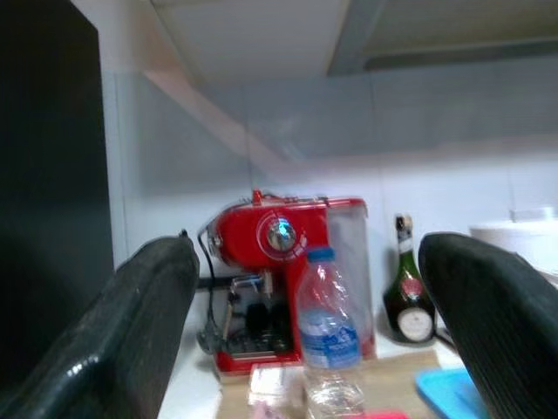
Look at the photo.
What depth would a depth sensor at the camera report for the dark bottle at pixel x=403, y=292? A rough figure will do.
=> It's 63 cm away.
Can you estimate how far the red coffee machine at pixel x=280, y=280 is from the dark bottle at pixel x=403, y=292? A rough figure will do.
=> I get 22 cm.
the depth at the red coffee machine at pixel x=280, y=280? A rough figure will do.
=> That's 59 cm.
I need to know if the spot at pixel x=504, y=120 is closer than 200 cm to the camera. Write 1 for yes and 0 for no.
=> 1
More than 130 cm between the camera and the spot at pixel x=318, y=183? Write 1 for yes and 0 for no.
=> 0
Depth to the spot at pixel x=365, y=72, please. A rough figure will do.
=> Somewhere near 77 cm.
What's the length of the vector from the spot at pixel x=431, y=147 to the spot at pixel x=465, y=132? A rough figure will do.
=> I'd say 9 cm.
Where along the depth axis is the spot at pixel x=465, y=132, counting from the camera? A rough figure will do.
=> Looks like 79 cm.
